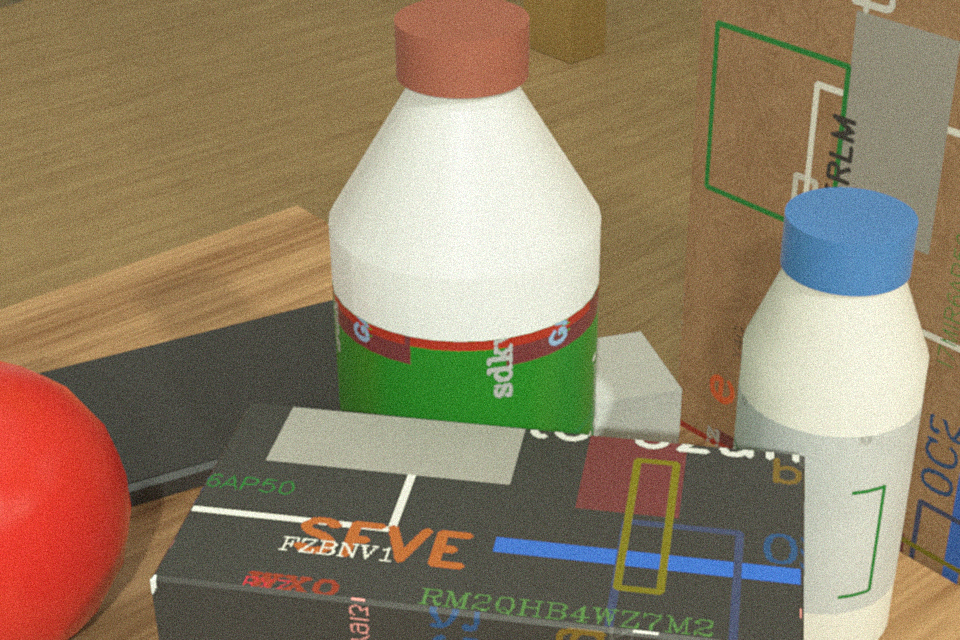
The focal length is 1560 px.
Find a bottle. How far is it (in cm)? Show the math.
Location: (841, 395)
Endpoints: (737, 404), (918, 422)
Size in the image = √((918 − 737)² + (422 − 404)²) = 182 px
True size ≈ 4.3 cm
Distance from the camera = focal length × true size ÷ size in the image = 1560 × 4.3 ÷ 182 = 36.9 cm
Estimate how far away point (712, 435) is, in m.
0.865
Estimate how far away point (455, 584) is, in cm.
30.6
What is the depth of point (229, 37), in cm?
320.4
